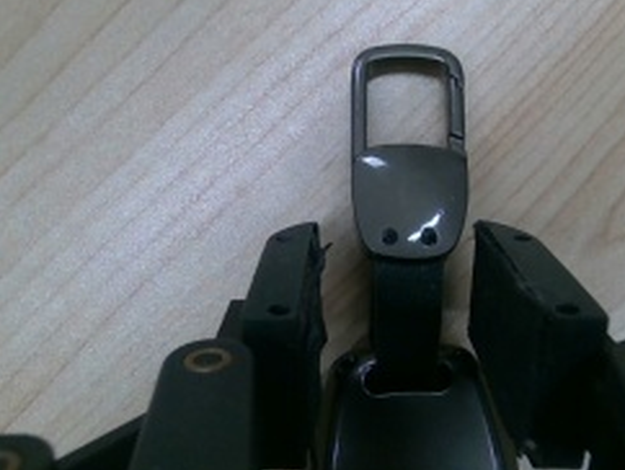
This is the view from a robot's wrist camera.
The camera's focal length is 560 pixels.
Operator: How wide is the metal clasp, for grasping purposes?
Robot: About 1.7 centimeters
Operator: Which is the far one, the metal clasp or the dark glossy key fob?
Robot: The metal clasp
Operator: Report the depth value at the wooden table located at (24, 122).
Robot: About 11.5 centimeters
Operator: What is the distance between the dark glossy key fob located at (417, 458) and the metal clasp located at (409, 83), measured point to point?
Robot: About 7.1 centimeters
